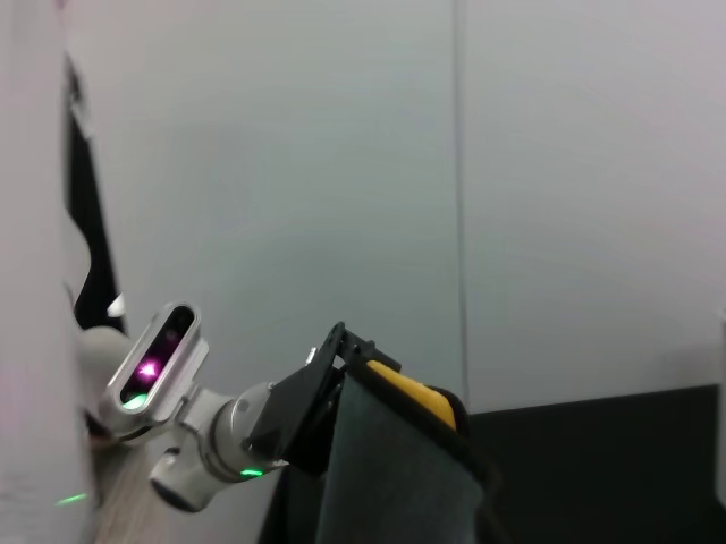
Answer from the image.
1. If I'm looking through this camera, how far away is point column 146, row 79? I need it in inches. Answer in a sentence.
Relative to the camera, point column 146, row 79 sits at a depth of 27.8 in.
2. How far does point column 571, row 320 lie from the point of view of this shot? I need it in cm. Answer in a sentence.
Seen from the camera, point column 571, row 320 lies at a depth of 86.7 cm.
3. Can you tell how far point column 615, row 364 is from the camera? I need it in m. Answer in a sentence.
The distance between the lens and point column 615, row 364 is 0.893 m.
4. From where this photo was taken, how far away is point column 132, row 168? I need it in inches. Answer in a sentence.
In this image, the depth of point column 132, row 168 is roughly 28.7 in.
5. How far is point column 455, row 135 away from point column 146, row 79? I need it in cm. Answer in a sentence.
A straight line from point column 455, row 135 to point column 146, row 79 would be 33.4 cm long.
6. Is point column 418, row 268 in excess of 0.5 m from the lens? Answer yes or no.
yes
